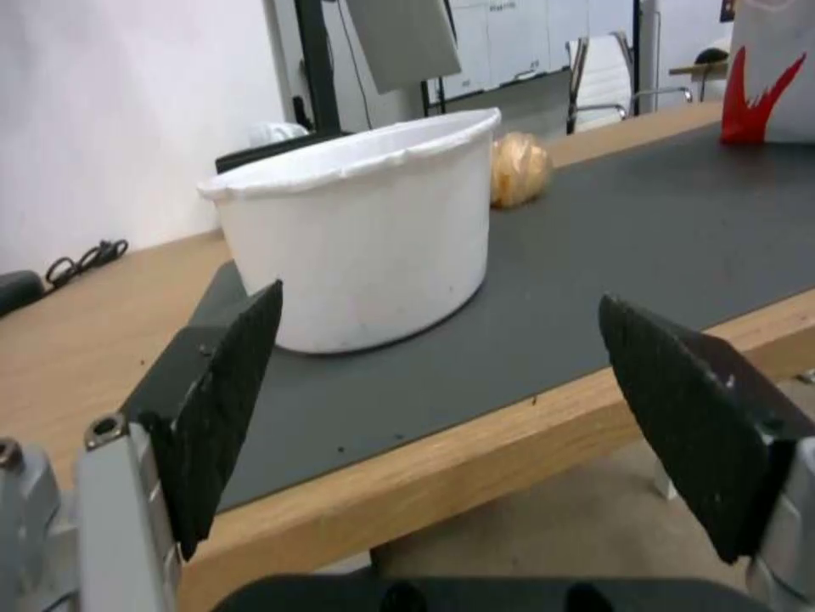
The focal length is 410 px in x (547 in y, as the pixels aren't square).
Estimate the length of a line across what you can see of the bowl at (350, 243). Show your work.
True size ≈ 17.2 cm
Opposite edges: (240, 274), (488, 206)
Apparent size = √((488 − 240)² + (274 − 206)²) = 257 px
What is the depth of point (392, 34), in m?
1.801
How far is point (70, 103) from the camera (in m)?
0.669
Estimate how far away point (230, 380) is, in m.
0.098
